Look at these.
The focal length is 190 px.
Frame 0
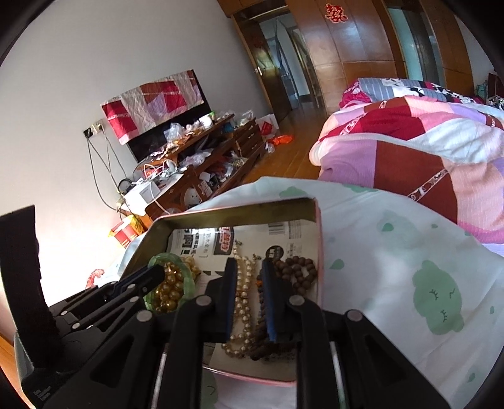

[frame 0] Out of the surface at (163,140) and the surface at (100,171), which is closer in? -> the surface at (100,171)
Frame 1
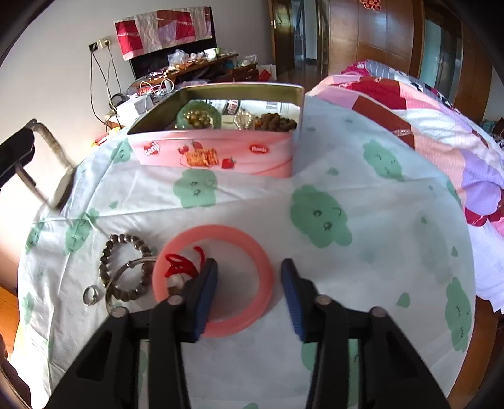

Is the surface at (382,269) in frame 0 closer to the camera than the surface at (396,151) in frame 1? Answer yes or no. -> yes
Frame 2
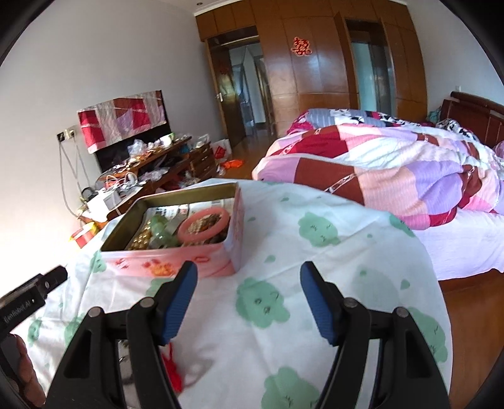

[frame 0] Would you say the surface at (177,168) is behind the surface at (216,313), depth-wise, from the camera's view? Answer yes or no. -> yes
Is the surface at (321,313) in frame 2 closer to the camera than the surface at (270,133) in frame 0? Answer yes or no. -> yes
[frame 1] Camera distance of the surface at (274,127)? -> 20.2 centimeters
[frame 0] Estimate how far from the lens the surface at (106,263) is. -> 113.7 centimeters
